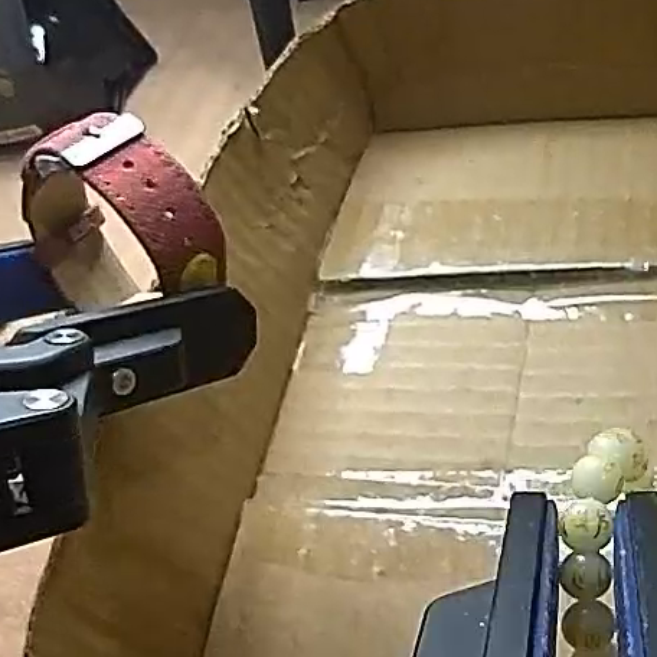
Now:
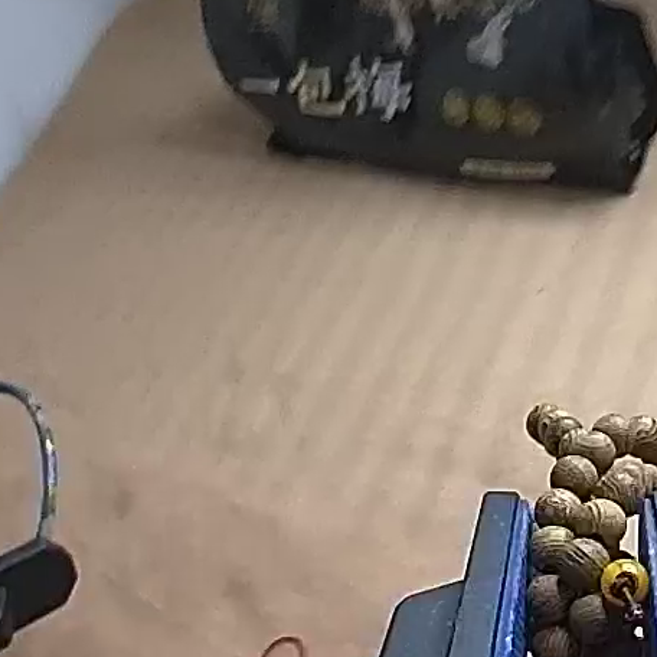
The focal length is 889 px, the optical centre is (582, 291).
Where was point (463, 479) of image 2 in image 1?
out of view
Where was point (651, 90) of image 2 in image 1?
[136, 49]
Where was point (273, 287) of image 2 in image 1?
out of view
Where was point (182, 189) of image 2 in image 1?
out of view
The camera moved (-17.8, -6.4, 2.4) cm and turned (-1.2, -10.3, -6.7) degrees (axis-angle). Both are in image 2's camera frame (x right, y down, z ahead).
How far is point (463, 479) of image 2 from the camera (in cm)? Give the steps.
Match in image 1: out of view, so can't triangulate
Estimated depth ≈ 32.8 cm
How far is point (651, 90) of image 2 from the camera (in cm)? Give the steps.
Match in image 1: (136, 49)
Lens distortion: too large to triangulate
Estimated depth ≈ 41.0 cm
